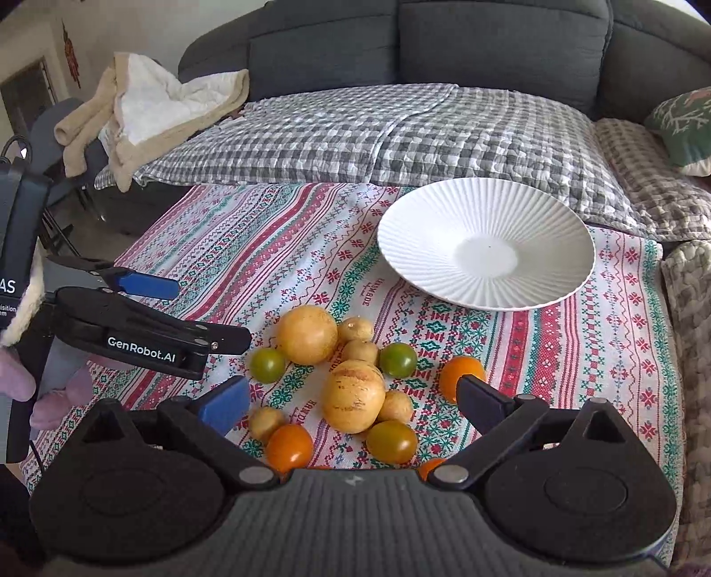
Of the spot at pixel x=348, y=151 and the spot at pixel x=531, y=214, the spot at pixel x=531, y=214 is lower.
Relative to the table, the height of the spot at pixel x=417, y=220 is twenty millimetres.
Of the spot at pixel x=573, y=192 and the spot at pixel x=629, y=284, the spot at pixel x=629, y=284 is lower.
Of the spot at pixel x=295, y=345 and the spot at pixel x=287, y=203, the spot at pixel x=287, y=203 is lower.
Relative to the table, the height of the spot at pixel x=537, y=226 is seventeen millimetres.
